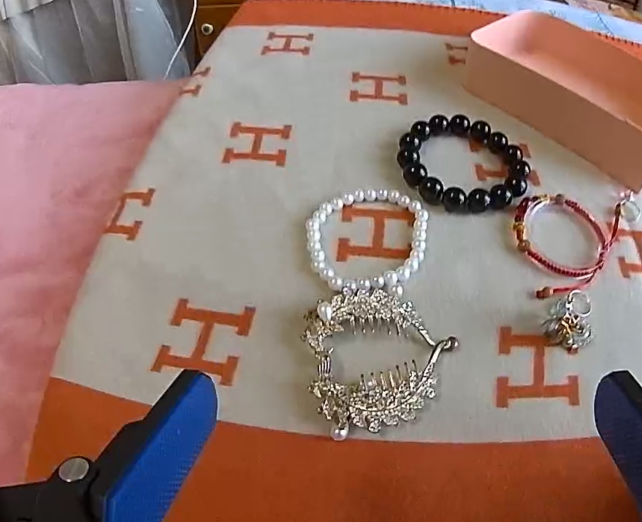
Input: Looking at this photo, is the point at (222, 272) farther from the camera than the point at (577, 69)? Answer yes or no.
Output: No
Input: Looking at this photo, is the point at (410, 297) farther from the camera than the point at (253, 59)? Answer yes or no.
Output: No
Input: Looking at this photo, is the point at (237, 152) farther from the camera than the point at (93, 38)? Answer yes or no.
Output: No
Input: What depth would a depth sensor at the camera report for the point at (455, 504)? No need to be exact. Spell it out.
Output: One hundred seventy-three millimetres
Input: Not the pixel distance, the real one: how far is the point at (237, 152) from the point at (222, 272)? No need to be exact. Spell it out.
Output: One hundred millimetres
